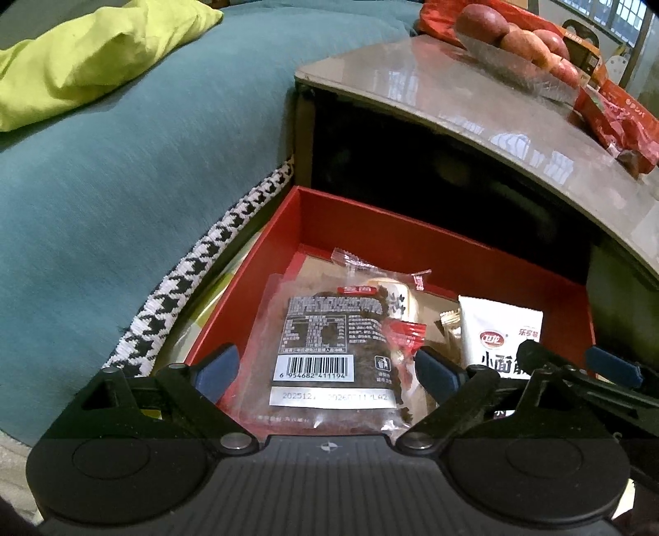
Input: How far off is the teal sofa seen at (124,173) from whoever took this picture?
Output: 14.0 cm
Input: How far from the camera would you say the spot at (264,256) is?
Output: 21.9 cm
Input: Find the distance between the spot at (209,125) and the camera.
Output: 17.7 cm
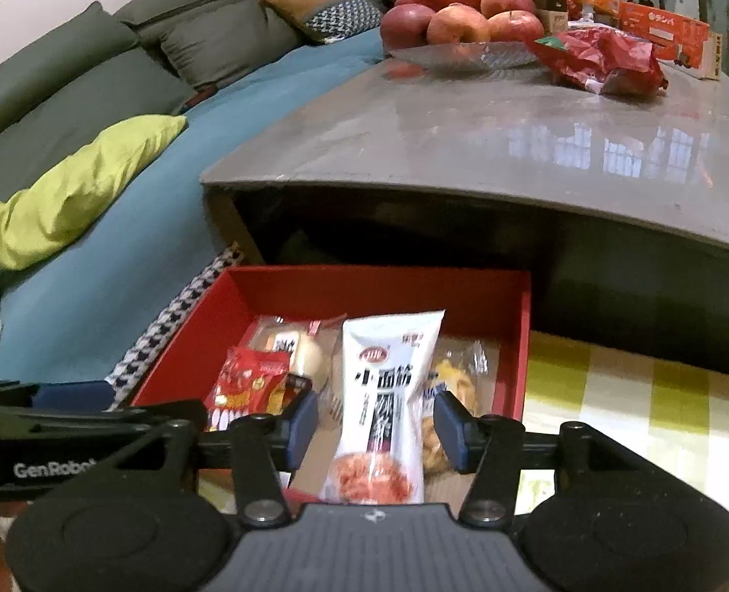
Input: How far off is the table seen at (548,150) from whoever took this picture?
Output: 22.6 cm
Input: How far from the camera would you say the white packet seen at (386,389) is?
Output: 23.3 cm
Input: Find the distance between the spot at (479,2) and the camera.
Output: 42.7 cm
